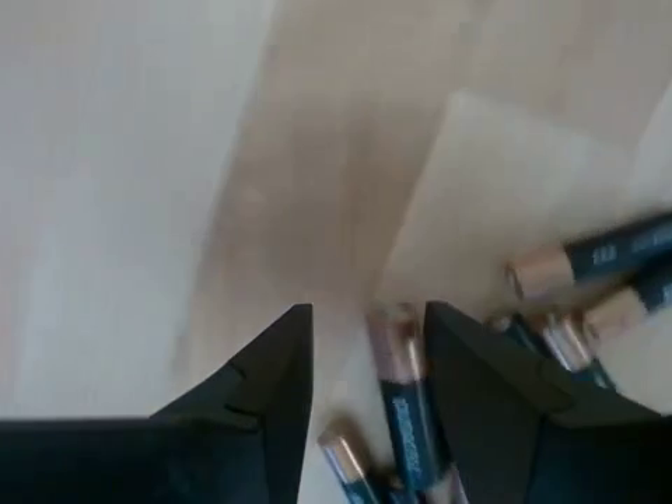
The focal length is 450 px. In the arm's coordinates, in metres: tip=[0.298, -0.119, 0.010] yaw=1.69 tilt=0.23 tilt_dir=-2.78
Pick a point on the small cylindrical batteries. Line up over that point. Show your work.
Small cylindrical batteries: pixel (402, 399)
Spot straight below the gripper: (365, 311)
Gap right in the image ≈ 0.010 m
Gap up in the image ≈ -0.021 m
Image right, in the arm's axes = (cos(yaw), sin(yaw)) = (cos(1.69), sin(1.69)) = (-0.119, 0.993)
Image up, in the arm's axes = (-sin(yaw), cos(yaw)) = (-0.993, -0.119)
Move = gap right × image right + gap up × image up = 0.010 × (-0.119, 0.993) + (-0.021) × (-0.993, -0.119) = (0.020, 0.012) m
Goal = tip + move = (0.298, -0.119) + (0.020, 0.012) = (0.318, -0.107) m
Length of the move = √(0.020² + 0.012²) = 0.023 m
Lined up before moving (within 0.02 m)? 0.023 ≥ 0.02, so no
